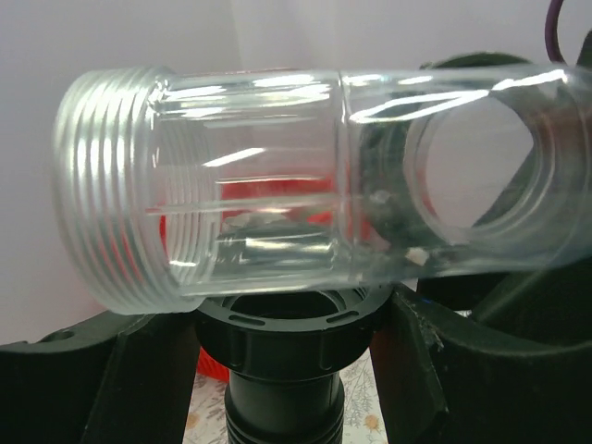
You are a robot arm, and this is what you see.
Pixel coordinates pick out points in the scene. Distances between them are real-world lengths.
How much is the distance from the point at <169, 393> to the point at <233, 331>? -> In the real scene, the point at <169, 393> and the point at <233, 331> are separated by 1.1 inches, point to point.
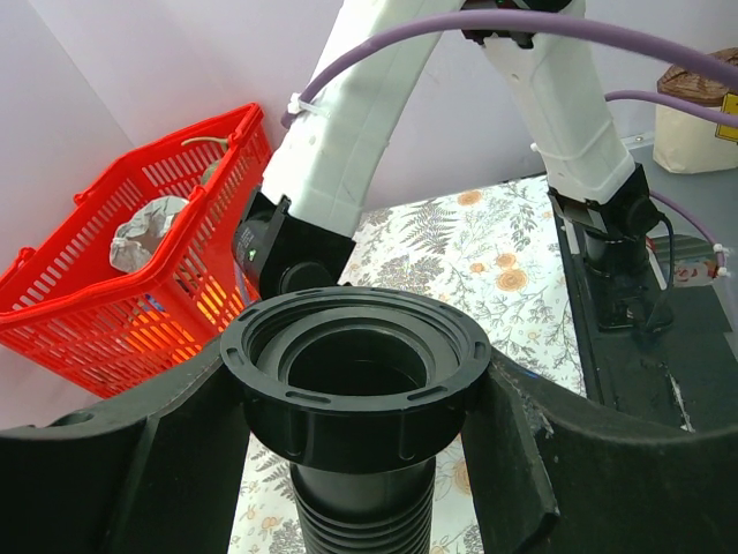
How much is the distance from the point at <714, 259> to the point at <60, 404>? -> In the real scene, the point at <714, 259> and the point at <60, 404> are separated by 35.5 inches, point to point.
